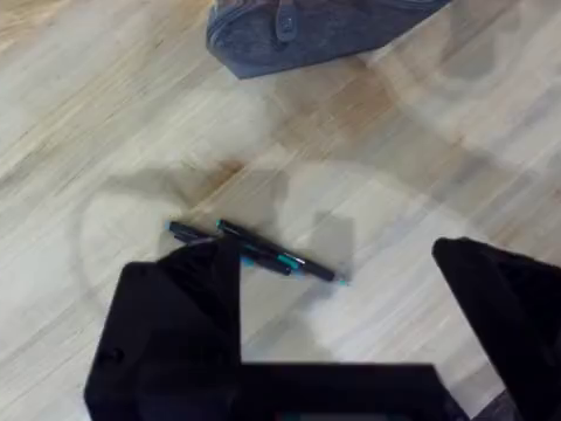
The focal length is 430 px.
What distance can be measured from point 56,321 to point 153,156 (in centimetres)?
18.4

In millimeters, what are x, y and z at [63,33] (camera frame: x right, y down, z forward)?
(-208, -170, 392)

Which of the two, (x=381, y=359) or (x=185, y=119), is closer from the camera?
(x=185, y=119)

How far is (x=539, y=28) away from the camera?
1.605 feet

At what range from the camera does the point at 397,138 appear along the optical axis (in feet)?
1.499

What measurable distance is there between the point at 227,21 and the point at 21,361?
0.365 metres

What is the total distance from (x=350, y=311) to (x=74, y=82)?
35.6 centimetres

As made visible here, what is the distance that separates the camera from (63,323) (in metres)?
0.390

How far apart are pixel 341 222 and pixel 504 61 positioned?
0.815ft

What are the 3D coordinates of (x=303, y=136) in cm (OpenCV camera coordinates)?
(2.3, -7.5, 43.7)

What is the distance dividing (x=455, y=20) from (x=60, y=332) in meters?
0.512

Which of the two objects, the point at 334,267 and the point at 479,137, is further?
the point at 479,137

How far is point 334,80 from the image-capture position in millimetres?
444

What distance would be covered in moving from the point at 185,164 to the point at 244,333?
179mm

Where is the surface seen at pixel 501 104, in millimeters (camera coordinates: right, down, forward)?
(235, -113, 480)

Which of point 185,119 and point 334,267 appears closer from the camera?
point 185,119

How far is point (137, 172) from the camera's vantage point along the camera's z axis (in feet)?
1.328

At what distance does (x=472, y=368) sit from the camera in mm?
471

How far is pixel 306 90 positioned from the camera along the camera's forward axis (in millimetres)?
439

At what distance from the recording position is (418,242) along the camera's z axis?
460mm

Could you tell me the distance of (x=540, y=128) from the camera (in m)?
0.489
